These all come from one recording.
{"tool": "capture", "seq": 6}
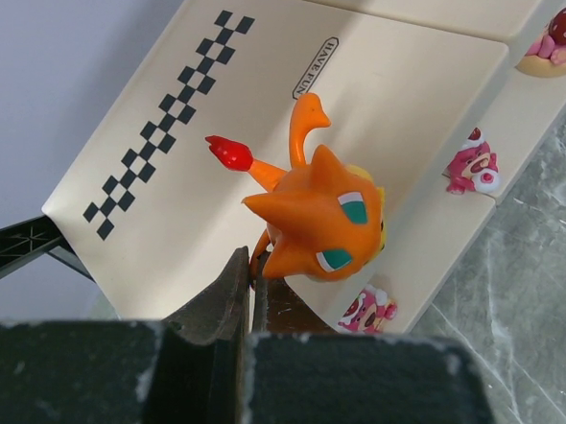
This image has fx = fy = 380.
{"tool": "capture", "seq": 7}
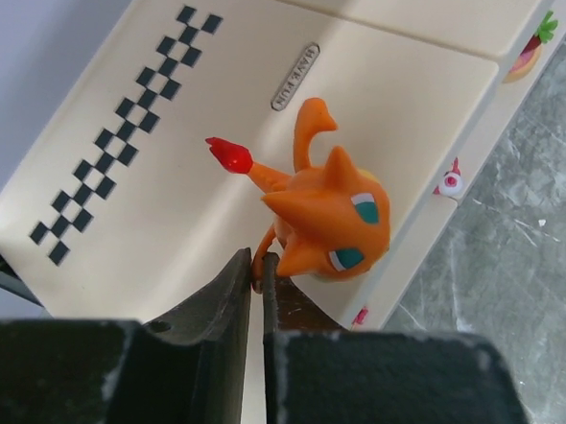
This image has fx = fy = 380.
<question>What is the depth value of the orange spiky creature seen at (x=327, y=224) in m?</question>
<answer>0.106 m</answer>
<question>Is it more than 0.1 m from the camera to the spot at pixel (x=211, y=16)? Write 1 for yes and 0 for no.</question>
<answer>1</answer>
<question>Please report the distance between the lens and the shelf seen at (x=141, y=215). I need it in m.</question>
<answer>0.213 m</answer>
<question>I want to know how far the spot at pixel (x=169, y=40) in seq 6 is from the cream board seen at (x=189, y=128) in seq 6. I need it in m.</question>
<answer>0.090 m</answer>
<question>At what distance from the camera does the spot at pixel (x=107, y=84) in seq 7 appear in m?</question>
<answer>0.252 m</answer>
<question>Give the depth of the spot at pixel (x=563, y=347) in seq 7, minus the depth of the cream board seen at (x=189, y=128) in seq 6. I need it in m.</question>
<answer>0.064 m</answer>
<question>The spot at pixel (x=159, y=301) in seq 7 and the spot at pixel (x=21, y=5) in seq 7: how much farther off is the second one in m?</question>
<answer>0.145 m</answer>
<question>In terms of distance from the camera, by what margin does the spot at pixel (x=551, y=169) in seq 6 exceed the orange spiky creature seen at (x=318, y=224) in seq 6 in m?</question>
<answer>0.251 m</answer>
